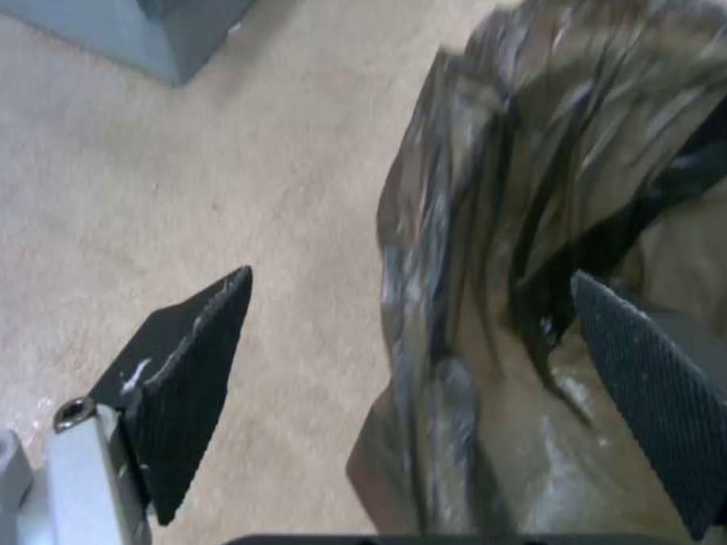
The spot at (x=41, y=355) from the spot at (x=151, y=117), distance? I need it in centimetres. Around 24cm.
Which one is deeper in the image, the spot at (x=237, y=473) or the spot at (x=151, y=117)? I'd go with the spot at (x=151, y=117).
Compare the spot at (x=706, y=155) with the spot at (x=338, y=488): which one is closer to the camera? The spot at (x=706, y=155) is the nearer one.
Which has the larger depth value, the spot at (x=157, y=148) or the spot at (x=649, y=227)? the spot at (x=157, y=148)
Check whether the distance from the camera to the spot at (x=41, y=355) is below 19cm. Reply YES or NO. NO
